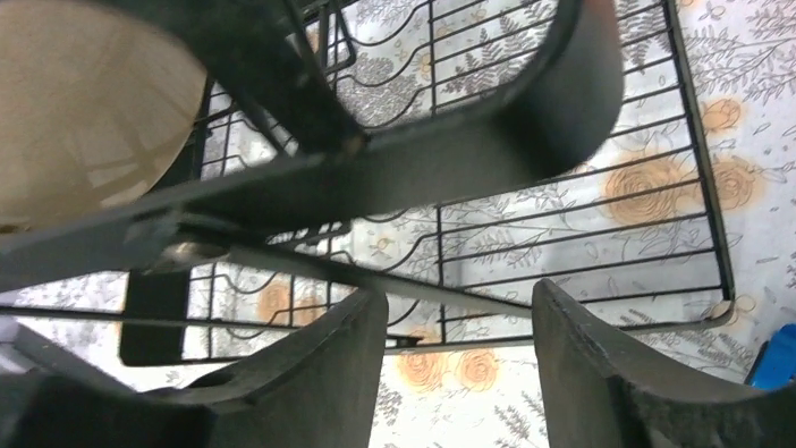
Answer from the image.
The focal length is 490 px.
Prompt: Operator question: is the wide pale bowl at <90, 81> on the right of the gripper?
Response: nope

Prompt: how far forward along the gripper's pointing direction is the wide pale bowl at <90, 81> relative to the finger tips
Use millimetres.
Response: 11

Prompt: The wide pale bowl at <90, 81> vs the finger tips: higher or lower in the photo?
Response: higher

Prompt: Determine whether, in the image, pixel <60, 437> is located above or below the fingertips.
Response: below

